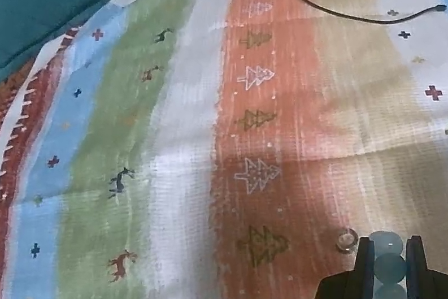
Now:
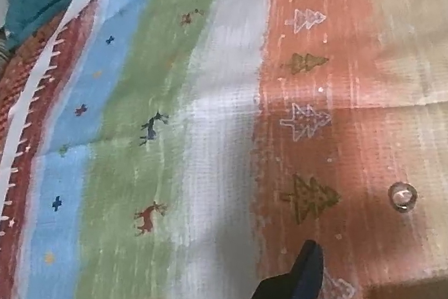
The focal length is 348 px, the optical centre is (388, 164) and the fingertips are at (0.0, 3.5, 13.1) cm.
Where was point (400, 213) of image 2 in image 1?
[344, 255]
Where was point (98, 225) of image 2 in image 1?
[73, 273]
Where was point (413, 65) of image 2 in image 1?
[354, 117]
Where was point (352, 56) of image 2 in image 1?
[298, 111]
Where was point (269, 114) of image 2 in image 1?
[225, 169]
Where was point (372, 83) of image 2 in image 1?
[316, 136]
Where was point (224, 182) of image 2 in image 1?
[186, 233]
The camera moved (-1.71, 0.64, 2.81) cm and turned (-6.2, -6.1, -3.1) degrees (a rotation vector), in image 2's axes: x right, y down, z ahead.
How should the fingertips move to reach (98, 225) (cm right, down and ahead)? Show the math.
Match in image 1: (73, 273)
Lens distortion: too large to triangulate
Depth by eye ≈ 21.7 cm
Right of the camera ≈ -24.9 cm
Down from the camera ≈ 5.2 cm
Offset = (right, down, depth) - fingertips = (-24.9, 5.2, 21.7) - (0.0, 3.5, 13.1) = (-24.9, 1.7, 8.6) cm
Would closing now pinch that exact spot? no
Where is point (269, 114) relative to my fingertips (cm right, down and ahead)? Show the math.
Match in image 1: (225, 169)
Lens distortion: too large to triangulate
Depth by eye ≈ 27.2 cm
Right of the camera ≈ -9.8 cm
Down from the camera ≈ -4.1 cm
Offset = (right, down, depth) - fingertips = (-9.8, -4.1, 27.2) - (0.0, 3.5, 13.1) = (-9.8, -7.6, 14.1) cm
Would closing now pinch that exact spot? no
